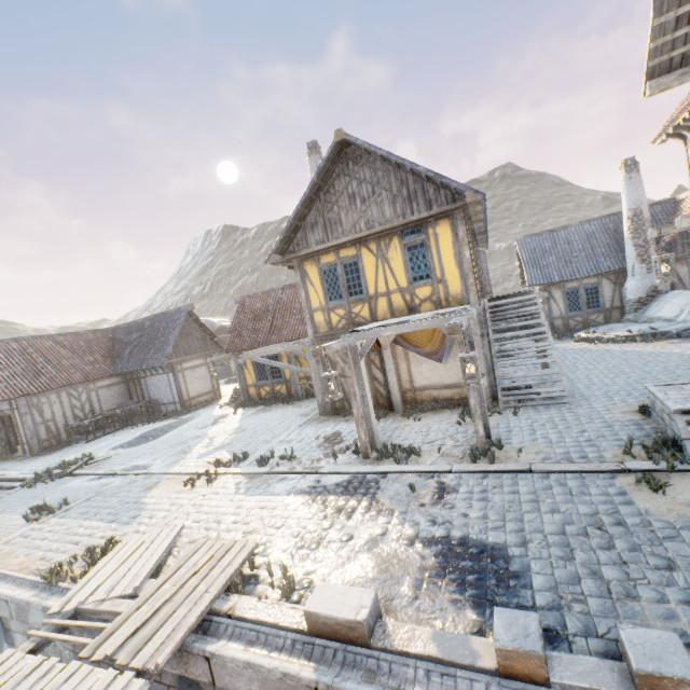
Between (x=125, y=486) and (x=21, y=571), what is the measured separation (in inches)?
133

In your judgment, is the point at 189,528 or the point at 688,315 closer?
the point at 189,528

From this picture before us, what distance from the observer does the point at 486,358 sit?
1055 cm

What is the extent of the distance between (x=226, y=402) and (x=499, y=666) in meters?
18.2

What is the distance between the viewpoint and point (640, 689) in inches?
104

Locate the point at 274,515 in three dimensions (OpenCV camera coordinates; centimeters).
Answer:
(-137, 333, 671)

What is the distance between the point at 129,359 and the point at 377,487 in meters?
19.0

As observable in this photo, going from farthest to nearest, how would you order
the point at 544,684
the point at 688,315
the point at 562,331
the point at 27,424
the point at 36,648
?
the point at 562,331, the point at 27,424, the point at 688,315, the point at 36,648, the point at 544,684

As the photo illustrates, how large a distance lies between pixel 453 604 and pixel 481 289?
11.7 metres

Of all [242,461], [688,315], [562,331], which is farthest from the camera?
[562,331]

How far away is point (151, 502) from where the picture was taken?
8.49 m

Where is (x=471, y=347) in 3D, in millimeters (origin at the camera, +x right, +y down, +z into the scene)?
(2797, 60, 7617)

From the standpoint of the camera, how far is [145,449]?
13.7 metres

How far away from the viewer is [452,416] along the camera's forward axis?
10141mm

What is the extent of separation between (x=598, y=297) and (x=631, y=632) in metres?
19.7

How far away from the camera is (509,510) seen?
17.8ft

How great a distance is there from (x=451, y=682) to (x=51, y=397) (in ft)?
70.4

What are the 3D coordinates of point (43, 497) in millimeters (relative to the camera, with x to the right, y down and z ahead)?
(-9260, 4688, 10602)

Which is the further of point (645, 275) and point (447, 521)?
point (645, 275)

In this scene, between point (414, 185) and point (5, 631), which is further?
point (414, 185)

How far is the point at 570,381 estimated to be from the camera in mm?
11125

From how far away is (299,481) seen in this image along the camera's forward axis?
314 inches

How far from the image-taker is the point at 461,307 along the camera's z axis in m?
8.95
